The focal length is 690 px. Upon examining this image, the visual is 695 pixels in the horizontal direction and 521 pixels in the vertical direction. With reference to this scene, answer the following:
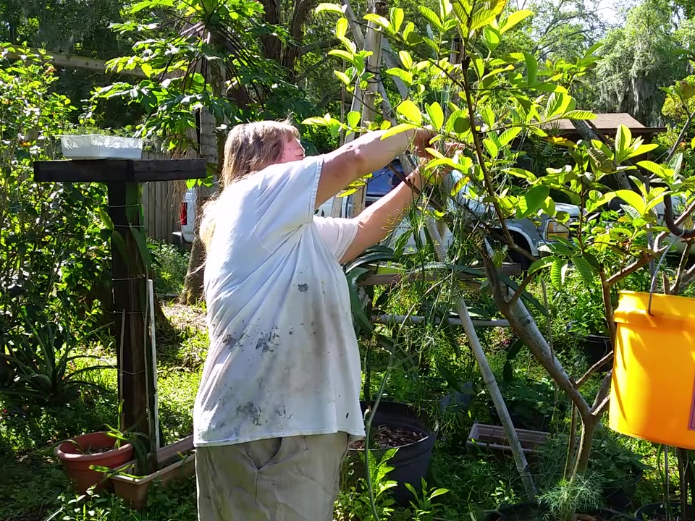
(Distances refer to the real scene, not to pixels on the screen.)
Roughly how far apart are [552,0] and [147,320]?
125 ft

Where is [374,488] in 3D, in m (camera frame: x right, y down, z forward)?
(0.11, 0.93, 2.81)

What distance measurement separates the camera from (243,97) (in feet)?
16.8

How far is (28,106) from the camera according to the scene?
4.31 meters

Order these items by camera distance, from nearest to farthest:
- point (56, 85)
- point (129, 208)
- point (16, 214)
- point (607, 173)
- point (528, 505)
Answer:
point (607, 173), point (528, 505), point (129, 208), point (16, 214), point (56, 85)

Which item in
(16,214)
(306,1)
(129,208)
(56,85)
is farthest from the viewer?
(56,85)

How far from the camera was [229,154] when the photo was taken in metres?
2.09

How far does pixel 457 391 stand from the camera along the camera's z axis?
3.62m

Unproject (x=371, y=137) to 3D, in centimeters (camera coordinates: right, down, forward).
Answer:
(6, -32, 180)

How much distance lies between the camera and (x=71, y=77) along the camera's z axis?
60.7ft

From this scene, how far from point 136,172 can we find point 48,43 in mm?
17504

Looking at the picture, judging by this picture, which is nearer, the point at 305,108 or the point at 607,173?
the point at 607,173

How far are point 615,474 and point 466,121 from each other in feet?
6.25

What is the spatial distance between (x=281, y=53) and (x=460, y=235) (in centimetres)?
723

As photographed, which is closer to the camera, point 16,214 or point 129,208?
point 129,208

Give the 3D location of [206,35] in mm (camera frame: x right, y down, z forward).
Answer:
(-970, -1549, 4747)

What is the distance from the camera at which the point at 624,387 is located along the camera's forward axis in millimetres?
1797

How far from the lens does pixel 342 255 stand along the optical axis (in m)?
2.24

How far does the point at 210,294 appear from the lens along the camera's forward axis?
76.8 inches

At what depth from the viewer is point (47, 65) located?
15.8ft

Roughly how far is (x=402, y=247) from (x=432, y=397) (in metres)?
1.43

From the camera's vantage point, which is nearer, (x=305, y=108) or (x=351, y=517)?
(x=351, y=517)

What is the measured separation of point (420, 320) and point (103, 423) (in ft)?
7.35
